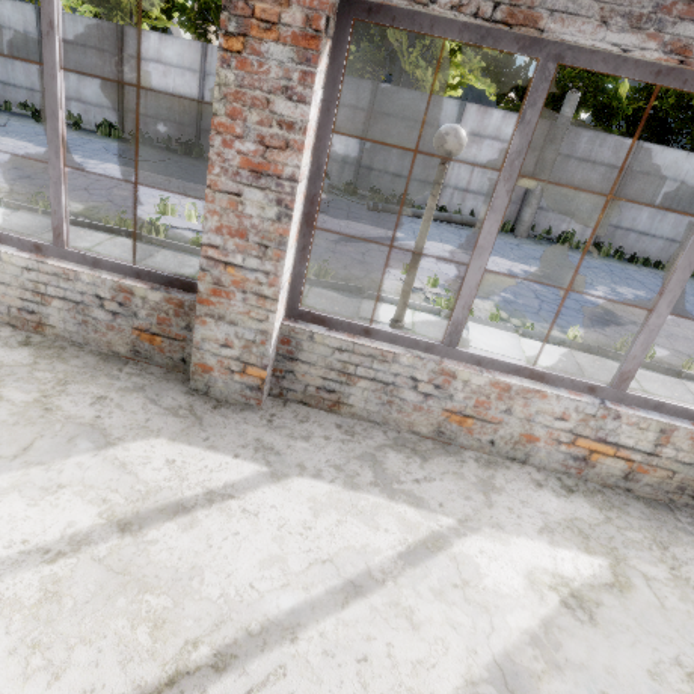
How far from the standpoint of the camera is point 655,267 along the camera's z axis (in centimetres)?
1647

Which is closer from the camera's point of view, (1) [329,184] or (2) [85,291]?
(2) [85,291]

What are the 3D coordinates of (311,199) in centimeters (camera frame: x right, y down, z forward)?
(-25, -105, 333)

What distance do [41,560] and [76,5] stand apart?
23.3 meters

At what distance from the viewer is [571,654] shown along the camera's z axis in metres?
2.74

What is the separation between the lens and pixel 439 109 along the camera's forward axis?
51.7 feet

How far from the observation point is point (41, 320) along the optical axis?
400 centimetres

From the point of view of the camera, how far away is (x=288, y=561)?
9.26 feet

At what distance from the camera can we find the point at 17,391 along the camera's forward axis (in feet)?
11.4

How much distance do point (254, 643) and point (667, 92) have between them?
22.5 meters

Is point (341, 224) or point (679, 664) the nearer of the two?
point (679, 664)

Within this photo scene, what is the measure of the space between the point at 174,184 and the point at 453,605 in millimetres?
13251

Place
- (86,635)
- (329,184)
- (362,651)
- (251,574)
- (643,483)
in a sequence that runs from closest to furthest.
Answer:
(86,635), (362,651), (251,574), (643,483), (329,184)

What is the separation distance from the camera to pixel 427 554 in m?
3.08

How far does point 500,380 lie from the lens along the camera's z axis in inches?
145

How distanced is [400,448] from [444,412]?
447 mm

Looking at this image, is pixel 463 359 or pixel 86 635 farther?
pixel 463 359

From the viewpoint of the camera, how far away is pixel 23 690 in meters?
2.07

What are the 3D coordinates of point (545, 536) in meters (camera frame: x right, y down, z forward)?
(1.33, 1.26, 3.41)

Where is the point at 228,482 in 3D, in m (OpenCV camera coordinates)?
(-0.77, 0.86, 3.20)

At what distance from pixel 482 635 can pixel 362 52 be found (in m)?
21.4

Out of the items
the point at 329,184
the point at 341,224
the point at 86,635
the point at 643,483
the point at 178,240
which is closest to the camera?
the point at 86,635

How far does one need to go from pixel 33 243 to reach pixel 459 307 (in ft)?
11.2
